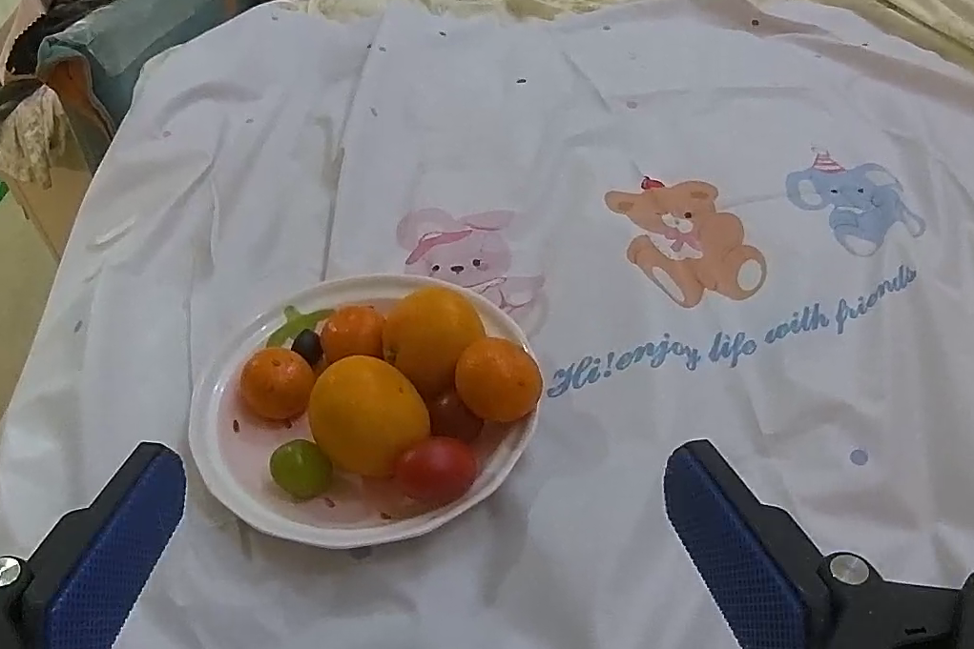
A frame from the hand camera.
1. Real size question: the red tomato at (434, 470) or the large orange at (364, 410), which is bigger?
large orange
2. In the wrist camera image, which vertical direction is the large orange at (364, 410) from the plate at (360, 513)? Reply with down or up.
up
